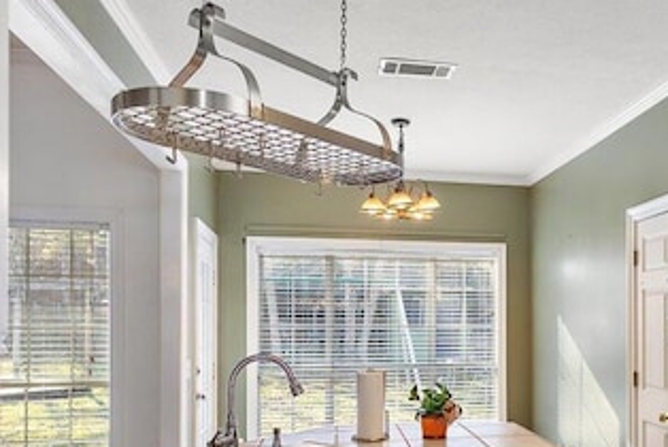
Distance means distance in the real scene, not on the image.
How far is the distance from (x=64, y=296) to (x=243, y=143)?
249 cm

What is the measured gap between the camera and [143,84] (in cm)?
339

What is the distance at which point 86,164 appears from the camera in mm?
4114

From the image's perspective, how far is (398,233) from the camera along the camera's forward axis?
5.60 metres

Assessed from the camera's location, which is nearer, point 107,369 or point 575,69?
point 575,69

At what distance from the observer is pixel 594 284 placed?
425 cm

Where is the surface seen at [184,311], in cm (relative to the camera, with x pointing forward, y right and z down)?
(384, -79, 50)

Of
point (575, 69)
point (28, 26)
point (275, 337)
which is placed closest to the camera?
point (28, 26)

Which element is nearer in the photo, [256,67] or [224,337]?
[256,67]

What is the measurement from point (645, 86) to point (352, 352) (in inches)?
127

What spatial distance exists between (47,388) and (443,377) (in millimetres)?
2987

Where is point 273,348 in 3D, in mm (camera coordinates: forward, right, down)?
(5580, -475, 1039)

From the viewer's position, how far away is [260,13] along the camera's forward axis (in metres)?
2.98

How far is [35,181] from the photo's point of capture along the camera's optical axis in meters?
4.16

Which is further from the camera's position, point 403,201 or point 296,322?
point 296,322

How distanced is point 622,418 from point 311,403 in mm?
2676

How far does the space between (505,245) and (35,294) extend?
349 cm

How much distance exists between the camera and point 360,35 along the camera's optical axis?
310cm

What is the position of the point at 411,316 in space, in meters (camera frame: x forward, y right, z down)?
(5.66, 0.68, 0.80)

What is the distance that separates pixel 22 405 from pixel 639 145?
3762 mm

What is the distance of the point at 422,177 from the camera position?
5.69 m

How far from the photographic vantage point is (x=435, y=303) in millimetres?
5665

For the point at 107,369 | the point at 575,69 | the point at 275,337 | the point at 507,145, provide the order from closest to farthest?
the point at 575,69, the point at 107,369, the point at 507,145, the point at 275,337
